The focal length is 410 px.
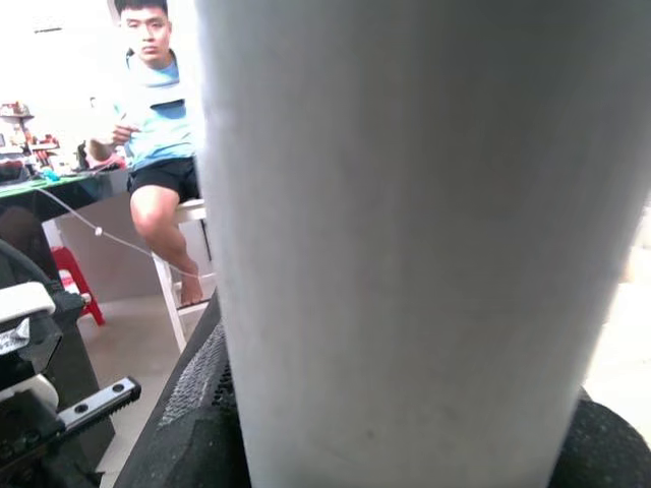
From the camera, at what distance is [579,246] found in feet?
0.151

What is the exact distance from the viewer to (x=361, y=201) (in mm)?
44

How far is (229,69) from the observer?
0.044 m

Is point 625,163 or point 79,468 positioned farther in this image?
point 79,468

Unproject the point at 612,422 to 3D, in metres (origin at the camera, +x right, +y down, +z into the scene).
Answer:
(0.044, 0.028, 0.063)

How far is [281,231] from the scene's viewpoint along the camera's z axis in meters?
0.048

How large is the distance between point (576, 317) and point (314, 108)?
0.134 feet

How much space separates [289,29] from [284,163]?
1.3cm

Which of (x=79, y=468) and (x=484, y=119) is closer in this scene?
(x=484, y=119)

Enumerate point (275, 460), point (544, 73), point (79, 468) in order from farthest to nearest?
point (79, 468), point (275, 460), point (544, 73)

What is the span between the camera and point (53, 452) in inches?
7.40

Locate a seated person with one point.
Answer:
(154,113)

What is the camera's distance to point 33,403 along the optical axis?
190mm

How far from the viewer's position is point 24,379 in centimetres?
18.4

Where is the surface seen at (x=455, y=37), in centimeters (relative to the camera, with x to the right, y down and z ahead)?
(1.2, -1.9, 3.7)

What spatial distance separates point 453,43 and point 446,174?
12 mm

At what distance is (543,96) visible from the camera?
0.039 metres
